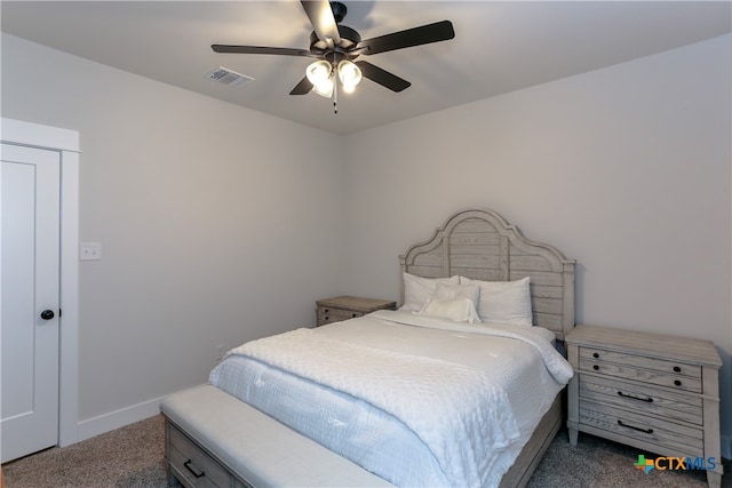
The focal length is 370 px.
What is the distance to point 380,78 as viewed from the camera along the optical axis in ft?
6.97

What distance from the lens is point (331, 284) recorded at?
4.29 meters

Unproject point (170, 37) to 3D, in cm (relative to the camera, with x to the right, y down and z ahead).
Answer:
(-120, -128, 226)

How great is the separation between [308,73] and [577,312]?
2.56 meters

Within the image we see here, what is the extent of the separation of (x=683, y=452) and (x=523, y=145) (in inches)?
90.0

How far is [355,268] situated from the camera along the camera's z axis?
429cm

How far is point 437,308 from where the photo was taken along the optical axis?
2.94m

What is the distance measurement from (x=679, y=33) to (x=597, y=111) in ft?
1.97

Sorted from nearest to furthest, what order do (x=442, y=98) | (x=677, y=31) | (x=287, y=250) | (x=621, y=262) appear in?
1. (x=677, y=31)
2. (x=621, y=262)
3. (x=442, y=98)
4. (x=287, y=250)

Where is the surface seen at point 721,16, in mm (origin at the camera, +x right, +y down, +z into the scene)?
(2002, -1283, 2061)

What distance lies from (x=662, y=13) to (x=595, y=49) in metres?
0.41

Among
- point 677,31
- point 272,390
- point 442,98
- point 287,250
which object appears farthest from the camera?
point 287,250

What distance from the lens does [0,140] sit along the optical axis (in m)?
2.21

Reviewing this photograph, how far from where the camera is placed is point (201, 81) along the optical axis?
2.88 m

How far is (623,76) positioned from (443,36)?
175 cm

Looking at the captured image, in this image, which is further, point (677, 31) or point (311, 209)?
point (311, 209)

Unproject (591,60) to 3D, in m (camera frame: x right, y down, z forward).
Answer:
(1.57, -1.28, 2.55)

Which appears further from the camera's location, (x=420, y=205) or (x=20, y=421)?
(x=420, y=205)

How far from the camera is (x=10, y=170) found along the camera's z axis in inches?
89.3

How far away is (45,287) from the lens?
94.8 inches

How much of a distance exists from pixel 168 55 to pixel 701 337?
3.96 meters

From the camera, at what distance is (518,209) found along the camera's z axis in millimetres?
3107

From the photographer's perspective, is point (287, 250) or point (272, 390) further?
point (287, 250)
